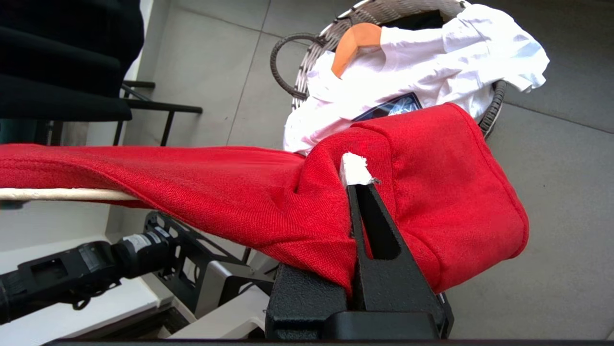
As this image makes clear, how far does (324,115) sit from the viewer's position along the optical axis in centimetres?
62.1

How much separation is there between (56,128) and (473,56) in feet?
5.397

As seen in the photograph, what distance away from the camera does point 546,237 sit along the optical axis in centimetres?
70.4

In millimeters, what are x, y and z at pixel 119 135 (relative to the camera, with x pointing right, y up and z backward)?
(-933, 187, -1517)

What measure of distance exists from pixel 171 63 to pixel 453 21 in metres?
1.354

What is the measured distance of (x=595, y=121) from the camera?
65.7cm

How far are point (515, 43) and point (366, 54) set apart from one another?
24.8cm

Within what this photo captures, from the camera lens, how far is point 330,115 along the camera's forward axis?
612mm

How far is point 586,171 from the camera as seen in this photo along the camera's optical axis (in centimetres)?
66.4

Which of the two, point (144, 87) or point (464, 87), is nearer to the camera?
point (464, 87)

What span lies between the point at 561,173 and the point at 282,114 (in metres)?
0.817

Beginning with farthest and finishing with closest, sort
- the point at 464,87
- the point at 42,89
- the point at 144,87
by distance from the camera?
1. the point at 144,87
2. the point at 42,89
3. the point at 464,87

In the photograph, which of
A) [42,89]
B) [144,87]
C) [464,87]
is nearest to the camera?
[464,87]

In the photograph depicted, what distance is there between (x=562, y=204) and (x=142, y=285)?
164.4 centimetres

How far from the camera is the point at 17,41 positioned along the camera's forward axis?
1.728 feet

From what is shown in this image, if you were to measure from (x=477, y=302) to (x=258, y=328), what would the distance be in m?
0.588

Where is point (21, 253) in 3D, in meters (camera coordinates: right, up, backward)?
(-1.297, -0.362, -1.383)

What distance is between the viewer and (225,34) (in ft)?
4.123

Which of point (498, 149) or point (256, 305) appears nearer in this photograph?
point (256, 305)

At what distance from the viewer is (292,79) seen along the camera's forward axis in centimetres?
107.2

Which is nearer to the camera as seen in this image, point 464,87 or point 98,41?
point 464,87

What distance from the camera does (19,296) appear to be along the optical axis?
18.34 inches

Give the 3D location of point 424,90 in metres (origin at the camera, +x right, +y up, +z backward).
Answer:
(0.192, 0.138, -0.513)
